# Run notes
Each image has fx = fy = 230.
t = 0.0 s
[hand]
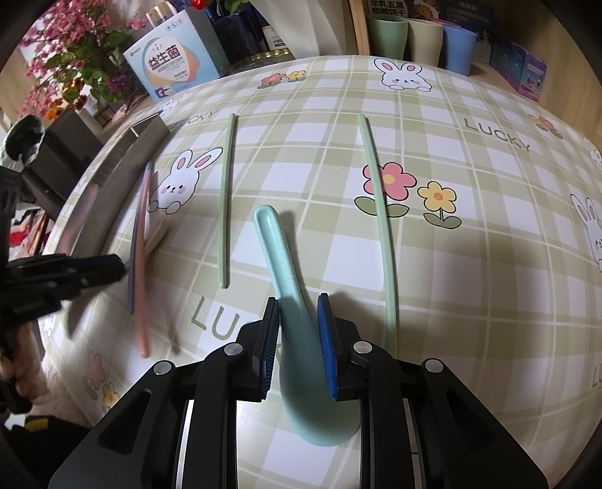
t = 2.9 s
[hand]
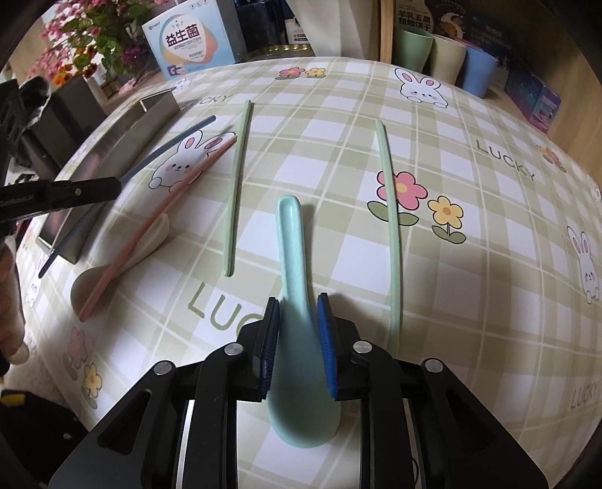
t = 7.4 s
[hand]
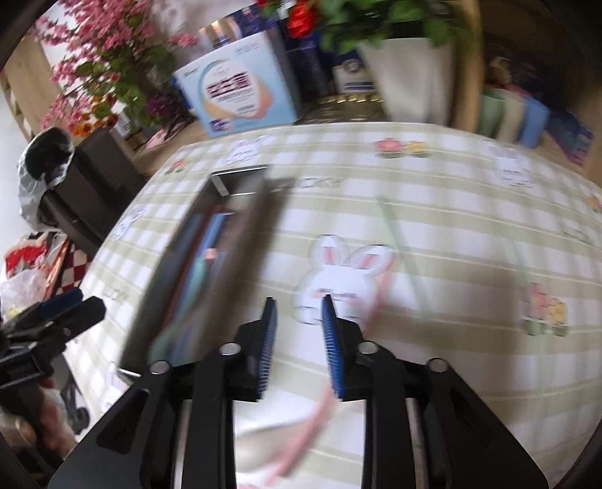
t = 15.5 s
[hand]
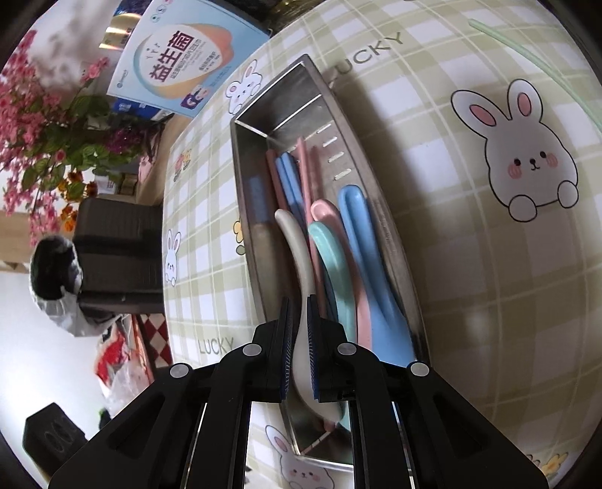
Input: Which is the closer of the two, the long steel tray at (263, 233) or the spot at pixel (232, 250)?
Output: long steel tray at (263, 233)
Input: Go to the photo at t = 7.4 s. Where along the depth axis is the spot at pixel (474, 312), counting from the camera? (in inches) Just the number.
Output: 6.0
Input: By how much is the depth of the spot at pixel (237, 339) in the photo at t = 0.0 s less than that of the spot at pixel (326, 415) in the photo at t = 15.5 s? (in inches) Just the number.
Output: 1.2
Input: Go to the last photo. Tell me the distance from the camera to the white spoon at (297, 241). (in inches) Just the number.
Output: 6.1
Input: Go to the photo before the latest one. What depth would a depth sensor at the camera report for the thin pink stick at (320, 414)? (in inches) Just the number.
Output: 5.7
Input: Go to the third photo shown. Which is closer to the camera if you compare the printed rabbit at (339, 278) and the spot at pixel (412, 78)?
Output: printed rabbit at (339, 278)
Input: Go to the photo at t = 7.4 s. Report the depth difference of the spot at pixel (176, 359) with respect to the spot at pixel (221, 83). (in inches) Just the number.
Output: -9.8
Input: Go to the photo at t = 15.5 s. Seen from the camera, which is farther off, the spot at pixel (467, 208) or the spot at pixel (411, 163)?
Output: spot at pixel (411, 163)
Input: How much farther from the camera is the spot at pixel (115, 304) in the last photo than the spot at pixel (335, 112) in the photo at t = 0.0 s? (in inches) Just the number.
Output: 9.9
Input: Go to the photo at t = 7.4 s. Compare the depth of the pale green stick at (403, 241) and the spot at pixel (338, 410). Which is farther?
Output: pale green stick at (403, 241)
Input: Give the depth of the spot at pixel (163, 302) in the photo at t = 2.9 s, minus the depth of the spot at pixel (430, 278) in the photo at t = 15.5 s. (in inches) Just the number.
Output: 1.0
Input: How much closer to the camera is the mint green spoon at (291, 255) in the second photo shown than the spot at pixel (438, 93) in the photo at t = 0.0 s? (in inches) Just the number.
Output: 2.5
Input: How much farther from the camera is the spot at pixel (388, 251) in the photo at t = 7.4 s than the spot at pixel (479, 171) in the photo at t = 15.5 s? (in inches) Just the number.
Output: 4.5
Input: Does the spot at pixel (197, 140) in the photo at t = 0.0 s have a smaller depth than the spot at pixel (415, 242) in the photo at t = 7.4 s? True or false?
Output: False.
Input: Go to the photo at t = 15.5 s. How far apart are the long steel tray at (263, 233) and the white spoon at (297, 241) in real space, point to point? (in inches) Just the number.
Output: 1.0
